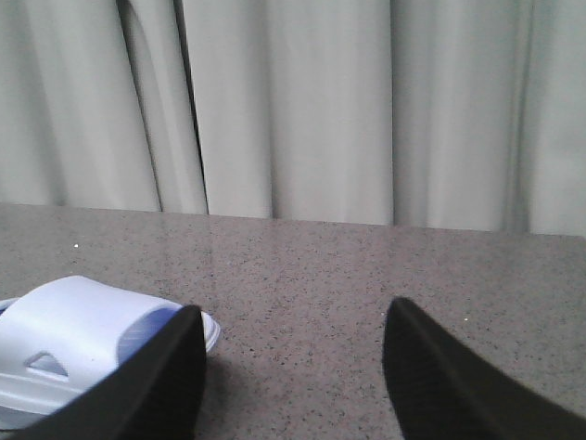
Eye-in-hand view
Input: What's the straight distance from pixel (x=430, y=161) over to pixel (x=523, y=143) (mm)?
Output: 113
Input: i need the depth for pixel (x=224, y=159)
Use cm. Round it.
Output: 62
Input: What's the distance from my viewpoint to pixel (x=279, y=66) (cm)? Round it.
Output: 59
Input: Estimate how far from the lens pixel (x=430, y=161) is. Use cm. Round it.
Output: 58
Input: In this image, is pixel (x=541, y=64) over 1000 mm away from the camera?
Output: Nope
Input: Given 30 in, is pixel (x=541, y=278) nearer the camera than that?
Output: Yep
